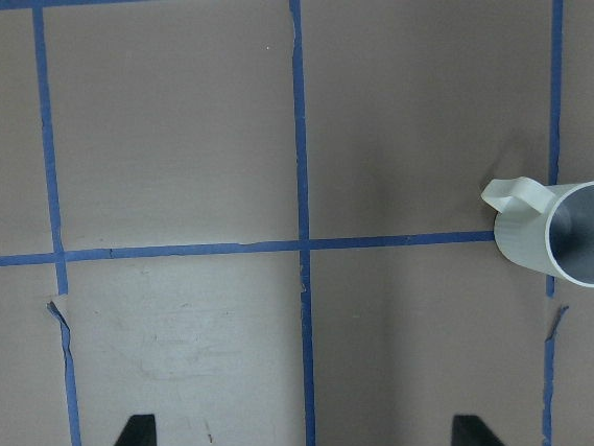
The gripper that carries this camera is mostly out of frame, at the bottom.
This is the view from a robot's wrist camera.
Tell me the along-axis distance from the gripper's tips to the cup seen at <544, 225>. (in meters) Roughly 0.224 meters.
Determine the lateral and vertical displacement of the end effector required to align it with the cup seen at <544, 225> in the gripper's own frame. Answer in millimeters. Right: 204 millimeters and up: 54 millimeters.
